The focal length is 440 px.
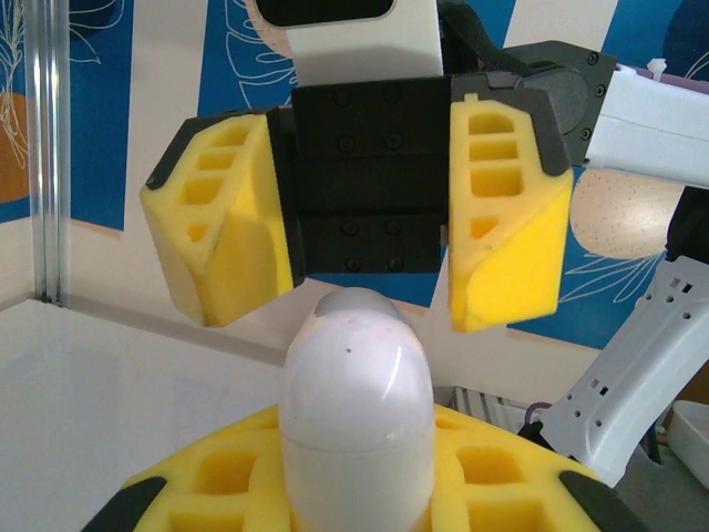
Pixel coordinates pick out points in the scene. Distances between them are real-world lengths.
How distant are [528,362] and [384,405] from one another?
726 millimetres

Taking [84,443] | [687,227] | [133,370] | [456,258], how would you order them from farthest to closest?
[133,370] > [84,443] > [687,227] > [456,258]

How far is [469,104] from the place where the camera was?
114mm

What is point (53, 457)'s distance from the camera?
44.3 centimetres

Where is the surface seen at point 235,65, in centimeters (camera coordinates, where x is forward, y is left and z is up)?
(63.7, 17.6, 29.3)

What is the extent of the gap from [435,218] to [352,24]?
6.7cm

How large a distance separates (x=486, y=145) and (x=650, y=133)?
0.208 m

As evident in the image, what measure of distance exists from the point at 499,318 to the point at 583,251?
0.643m

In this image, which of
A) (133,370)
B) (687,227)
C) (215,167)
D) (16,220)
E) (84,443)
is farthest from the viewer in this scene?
(16,220)

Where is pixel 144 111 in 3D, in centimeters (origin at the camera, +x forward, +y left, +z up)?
(67.3, 32.8, 24.0)

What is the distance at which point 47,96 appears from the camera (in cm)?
66.2

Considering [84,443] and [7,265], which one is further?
[7,265]

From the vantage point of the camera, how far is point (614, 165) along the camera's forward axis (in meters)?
0.250

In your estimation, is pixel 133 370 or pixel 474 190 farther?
pixel 133 370

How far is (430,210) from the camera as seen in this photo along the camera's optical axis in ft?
0.493

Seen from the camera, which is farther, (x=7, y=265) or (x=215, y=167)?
(x=7, y=265)

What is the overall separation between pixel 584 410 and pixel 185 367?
0.515 meters

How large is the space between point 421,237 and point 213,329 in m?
0.682

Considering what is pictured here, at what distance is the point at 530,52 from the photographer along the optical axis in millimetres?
210

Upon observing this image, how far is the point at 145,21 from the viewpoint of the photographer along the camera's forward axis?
63.5cm

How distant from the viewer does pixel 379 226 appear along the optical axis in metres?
0.153

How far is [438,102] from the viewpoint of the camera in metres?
0.134

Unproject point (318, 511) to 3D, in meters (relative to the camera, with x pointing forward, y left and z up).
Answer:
(0.052, 0.004, -0.030)
